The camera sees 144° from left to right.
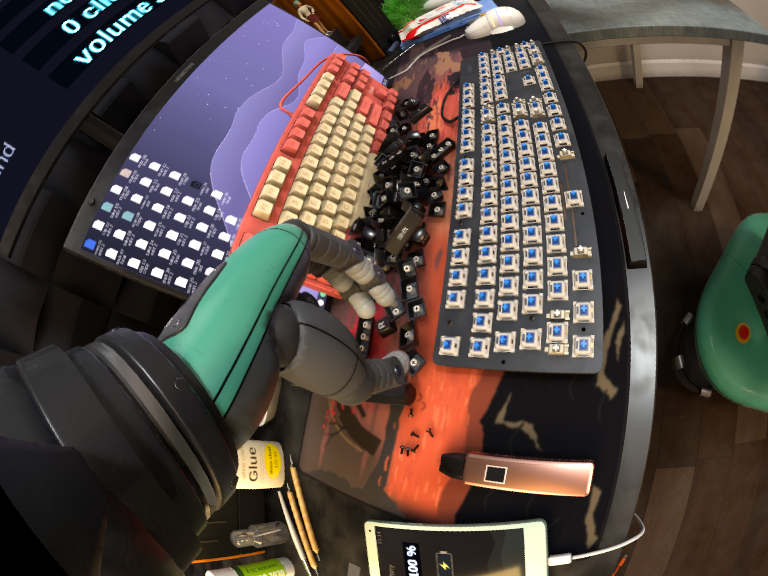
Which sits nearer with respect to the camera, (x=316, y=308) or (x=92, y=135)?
(x=316, y=308)

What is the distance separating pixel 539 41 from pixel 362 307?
44.2 centimetres

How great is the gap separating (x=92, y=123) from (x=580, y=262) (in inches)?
28.10

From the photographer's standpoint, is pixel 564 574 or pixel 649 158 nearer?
pixel 564 574

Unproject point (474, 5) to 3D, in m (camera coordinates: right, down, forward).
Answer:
(0.188, -0.587, 0.422)

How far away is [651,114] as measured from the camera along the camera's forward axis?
32.01 inches

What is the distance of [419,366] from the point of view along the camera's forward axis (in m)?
0.255

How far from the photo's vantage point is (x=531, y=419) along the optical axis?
189 millimetres

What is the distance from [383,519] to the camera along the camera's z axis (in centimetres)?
21.8

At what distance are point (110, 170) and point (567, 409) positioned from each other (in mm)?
441

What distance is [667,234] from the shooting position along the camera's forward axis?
2.295 ft

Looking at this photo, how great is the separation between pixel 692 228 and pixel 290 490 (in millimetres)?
1278

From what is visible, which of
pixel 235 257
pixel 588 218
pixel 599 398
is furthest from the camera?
pixel 588 218

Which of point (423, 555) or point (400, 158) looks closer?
point (423, 555)

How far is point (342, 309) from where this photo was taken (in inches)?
13.21

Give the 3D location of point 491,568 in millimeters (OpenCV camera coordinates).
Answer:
(79, 206, 147)

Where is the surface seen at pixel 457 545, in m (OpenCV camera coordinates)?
(0.056, 0.195, 0.169)

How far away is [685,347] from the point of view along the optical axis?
47.7 centimetres

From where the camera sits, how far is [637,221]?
0.592 feet

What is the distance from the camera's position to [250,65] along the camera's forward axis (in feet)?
0.990

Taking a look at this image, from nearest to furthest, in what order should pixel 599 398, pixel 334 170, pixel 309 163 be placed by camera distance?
1. pixel 599 398
2. pixel 309 163
3. pixel 334 170

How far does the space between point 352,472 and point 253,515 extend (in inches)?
6.35

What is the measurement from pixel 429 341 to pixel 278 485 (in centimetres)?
24.3
